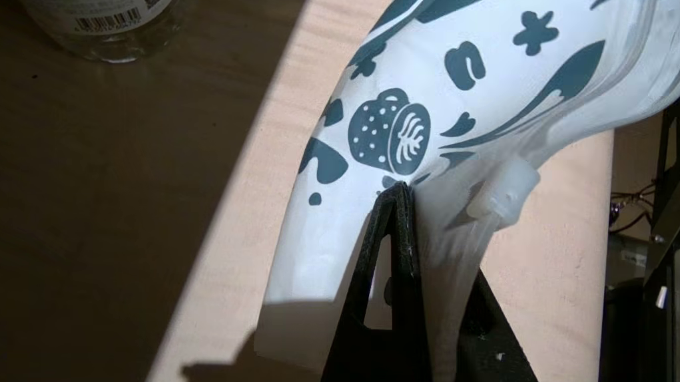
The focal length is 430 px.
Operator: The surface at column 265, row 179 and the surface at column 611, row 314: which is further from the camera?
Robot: the surface at column 611, row 314
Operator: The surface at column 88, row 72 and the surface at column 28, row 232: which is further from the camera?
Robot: the surface at column 88, row 72
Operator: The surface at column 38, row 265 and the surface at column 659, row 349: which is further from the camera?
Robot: the surface at column 659, row 349
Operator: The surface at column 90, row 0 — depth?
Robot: 188mm
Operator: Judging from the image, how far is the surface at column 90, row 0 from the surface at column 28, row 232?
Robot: 102mm
